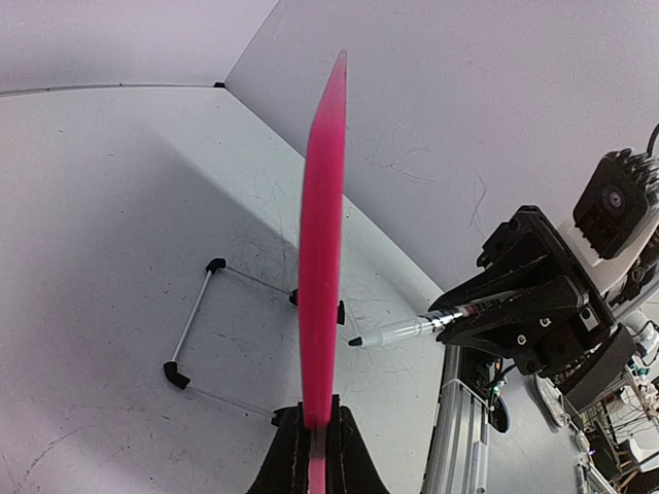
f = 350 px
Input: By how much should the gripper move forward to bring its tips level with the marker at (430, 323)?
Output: 6.0 cm forward.
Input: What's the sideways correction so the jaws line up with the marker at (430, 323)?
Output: Roughly 5.0 cm to the right for the marker at (430, 323).
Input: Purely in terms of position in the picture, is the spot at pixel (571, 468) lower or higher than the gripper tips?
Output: The spot at pixel (571, 468) is lower in the picture.
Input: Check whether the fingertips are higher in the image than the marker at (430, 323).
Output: No.
